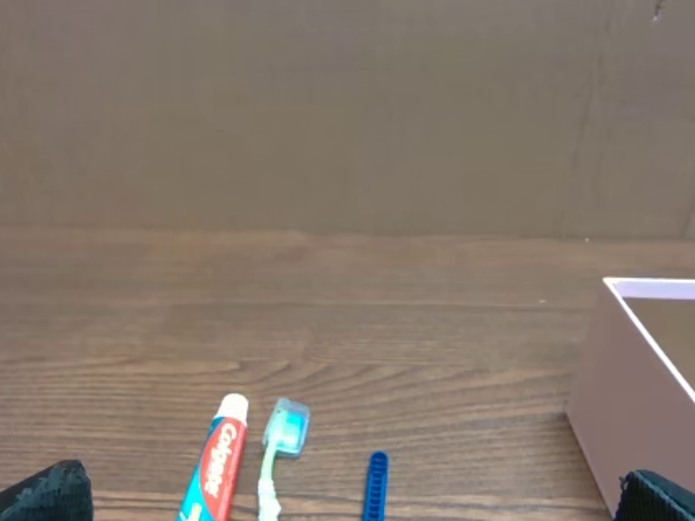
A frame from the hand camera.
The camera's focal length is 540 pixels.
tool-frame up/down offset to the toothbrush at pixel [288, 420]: down: 14 cm
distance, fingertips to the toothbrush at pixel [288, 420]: 25 cm
